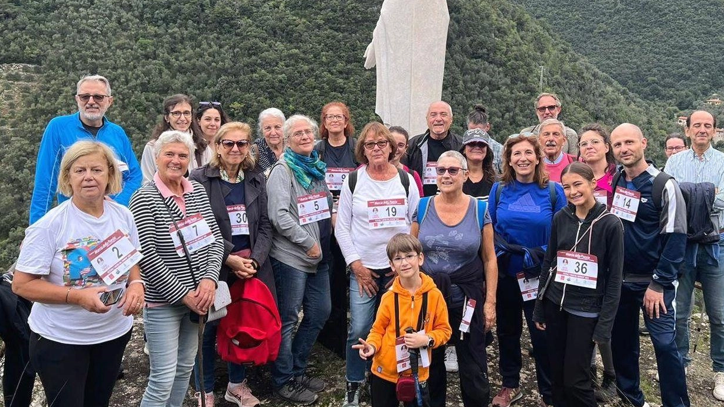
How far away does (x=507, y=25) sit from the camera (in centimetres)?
1561

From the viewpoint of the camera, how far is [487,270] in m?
2.64

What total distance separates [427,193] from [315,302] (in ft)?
4.34

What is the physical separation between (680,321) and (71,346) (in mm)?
3692

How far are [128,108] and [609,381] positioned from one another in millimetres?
11567

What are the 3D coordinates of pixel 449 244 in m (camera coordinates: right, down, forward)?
(0.47, 0.22, 2.57)

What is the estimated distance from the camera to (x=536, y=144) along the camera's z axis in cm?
278

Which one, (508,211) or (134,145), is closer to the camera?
(508,211)

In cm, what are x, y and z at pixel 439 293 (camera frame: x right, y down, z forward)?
(38, 44, 234)

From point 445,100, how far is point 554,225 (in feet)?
33.7

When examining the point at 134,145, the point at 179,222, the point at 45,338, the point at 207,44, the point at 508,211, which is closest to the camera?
the point at 45,338

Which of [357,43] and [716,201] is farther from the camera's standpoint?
[357,43]

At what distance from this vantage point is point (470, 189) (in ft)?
10.2

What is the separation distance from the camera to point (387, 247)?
2.39m

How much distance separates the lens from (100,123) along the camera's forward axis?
301 centimetres

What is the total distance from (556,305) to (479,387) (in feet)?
1.96

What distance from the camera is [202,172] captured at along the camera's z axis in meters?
2.75

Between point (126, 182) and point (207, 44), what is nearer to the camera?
point (126, 182)

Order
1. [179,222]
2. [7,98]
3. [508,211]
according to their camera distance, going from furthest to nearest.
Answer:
[7,98], [508,211], [179,222]

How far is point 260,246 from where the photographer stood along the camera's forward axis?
9.23ft

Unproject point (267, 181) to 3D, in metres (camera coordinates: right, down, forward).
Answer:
(-0.59, -0.14, 3.00)

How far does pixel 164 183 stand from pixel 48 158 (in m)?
1.01

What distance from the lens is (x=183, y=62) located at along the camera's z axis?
13911mm
